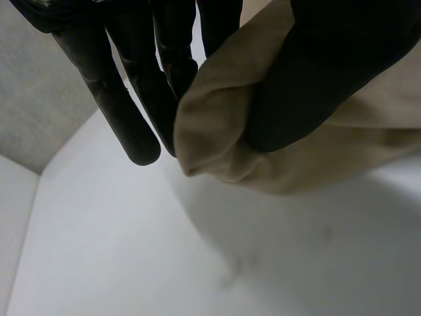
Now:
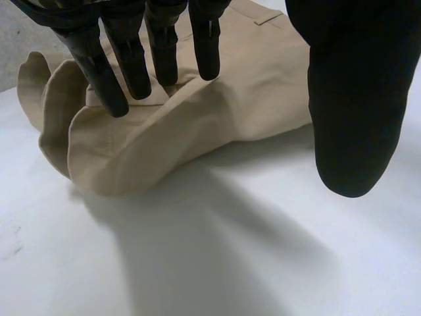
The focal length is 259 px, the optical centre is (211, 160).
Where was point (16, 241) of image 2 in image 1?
[304, 222]
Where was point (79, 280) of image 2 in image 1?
out of view
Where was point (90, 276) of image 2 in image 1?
out of view
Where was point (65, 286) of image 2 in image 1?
out of view
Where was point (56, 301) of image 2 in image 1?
out of view
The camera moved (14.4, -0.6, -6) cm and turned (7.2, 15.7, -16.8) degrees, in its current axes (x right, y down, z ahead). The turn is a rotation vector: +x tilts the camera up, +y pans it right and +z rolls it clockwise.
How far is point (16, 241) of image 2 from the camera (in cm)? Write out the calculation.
Same point in image 1: (304, 222)
Lens distortion: small
Without the rotation = (304, 222) rotated by (-7.2, -15.7, 16.8) degrees = (206, 268)
Disparity in x = 206 - 16 = 190 px
Pixels from centre = 206 - 211 = -5 px
Depth = (focal length * move right - pixels from centre * move ahead) / disparity = (259 * 14.4 - (-5) * (-6)) / 190 = (3729.6 - 30) / 190 = 3699.6 / 190 = 19.5 cm
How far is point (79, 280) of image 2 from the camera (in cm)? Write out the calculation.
Same point in image 1: out of view, so can't triangulate
Estimated depth ~ 15.4 cm
